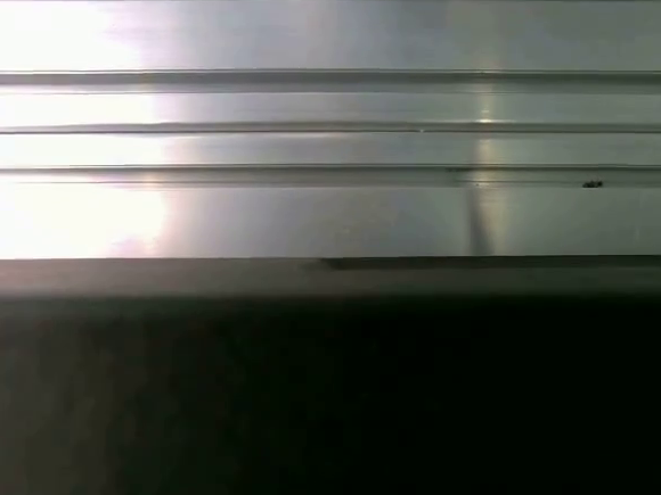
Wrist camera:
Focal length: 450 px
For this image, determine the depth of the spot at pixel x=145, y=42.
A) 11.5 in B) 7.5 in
B
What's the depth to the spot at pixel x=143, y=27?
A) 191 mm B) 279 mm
A
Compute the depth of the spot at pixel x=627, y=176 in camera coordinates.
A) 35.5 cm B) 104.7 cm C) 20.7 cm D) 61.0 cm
C
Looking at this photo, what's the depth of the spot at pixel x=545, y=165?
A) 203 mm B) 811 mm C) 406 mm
A
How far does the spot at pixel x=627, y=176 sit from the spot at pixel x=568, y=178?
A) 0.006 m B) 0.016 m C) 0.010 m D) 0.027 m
D
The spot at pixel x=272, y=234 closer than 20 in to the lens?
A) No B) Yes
B
